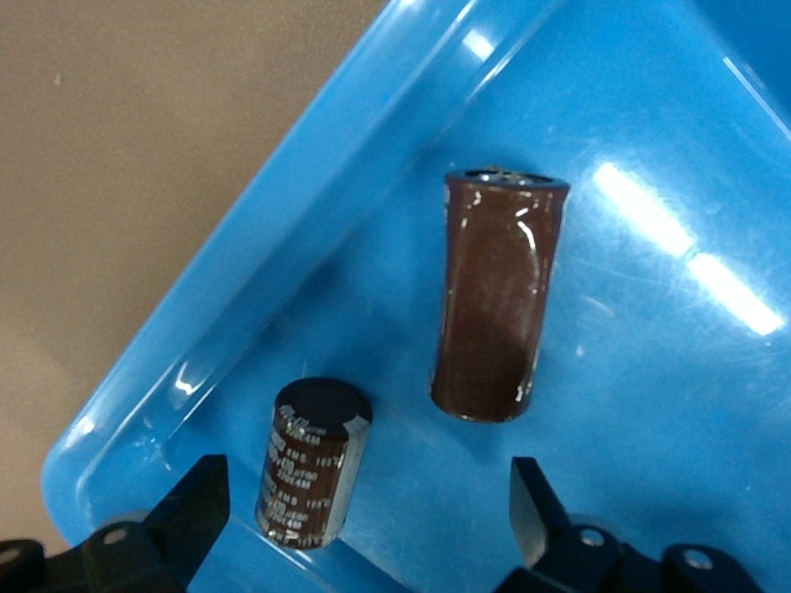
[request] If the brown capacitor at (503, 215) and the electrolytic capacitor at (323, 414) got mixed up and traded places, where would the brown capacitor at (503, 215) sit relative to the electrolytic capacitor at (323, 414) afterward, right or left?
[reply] left
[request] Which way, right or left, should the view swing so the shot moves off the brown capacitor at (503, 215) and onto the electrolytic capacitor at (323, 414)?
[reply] left
